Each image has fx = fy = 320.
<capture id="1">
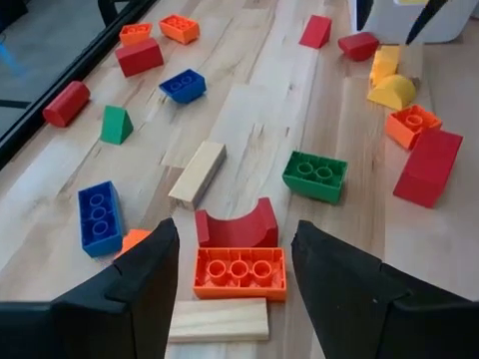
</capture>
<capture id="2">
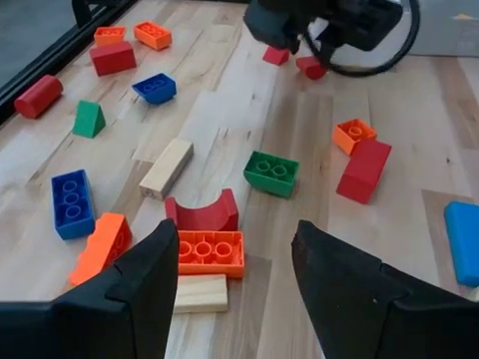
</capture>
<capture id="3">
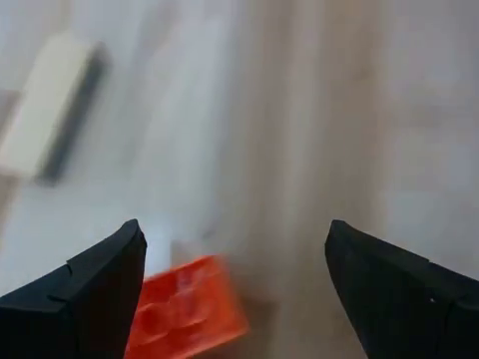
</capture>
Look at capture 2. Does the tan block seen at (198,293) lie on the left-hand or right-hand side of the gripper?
left

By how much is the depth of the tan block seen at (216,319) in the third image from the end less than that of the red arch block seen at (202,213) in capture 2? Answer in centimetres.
8.2

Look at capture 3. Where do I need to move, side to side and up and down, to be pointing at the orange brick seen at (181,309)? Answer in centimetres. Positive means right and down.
-1.9, +3.0

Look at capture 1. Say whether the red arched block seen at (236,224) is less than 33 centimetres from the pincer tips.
yep

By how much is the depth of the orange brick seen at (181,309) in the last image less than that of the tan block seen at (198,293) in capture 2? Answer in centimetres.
11.9

